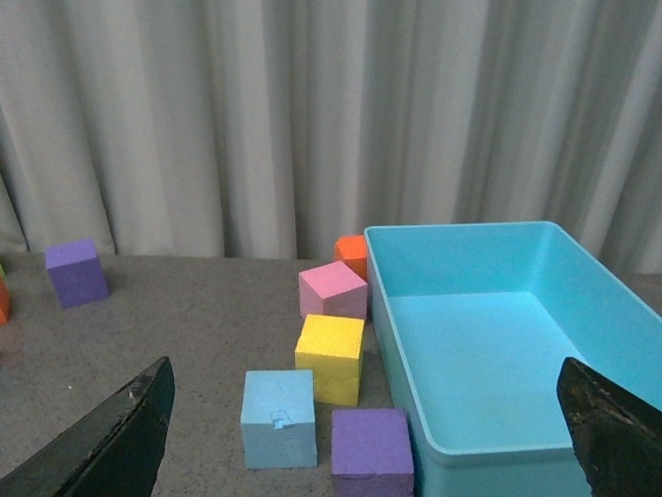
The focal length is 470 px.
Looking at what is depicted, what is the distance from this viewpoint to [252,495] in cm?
37.0

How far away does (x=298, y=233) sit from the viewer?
28.95 inches

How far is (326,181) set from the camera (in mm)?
691

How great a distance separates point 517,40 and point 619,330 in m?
0.38

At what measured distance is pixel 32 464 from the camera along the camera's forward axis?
0.07 m

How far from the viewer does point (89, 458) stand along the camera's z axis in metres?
0.07

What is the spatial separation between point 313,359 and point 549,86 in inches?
17.89

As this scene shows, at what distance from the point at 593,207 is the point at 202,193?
0.55m

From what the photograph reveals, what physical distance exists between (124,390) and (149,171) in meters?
0.62

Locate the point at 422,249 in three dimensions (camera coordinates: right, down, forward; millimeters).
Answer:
(114, 1, 590)

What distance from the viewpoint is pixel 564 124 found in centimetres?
61.5

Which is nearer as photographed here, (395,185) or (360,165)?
(360,165)

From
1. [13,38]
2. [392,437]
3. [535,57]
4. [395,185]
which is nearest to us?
[392,437]

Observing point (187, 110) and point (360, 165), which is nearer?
point (187, 110)

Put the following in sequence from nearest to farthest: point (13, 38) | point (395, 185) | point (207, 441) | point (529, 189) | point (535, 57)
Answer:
point (207, 441), point (13, 38), point (535, 57), point (529, 189), point (395, 185)

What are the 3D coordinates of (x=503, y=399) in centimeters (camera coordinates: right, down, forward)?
(16.9, 14.9, 45.8)

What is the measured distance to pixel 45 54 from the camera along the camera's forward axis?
56.4cm

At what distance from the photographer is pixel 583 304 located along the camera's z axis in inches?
20.08

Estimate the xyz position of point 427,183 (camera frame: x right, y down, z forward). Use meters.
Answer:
(0.138, -0.093, 0.679)

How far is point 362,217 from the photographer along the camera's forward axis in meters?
0.70

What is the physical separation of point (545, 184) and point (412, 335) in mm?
298

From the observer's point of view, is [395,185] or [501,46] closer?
[501,46]

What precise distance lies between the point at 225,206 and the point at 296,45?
0.25 m
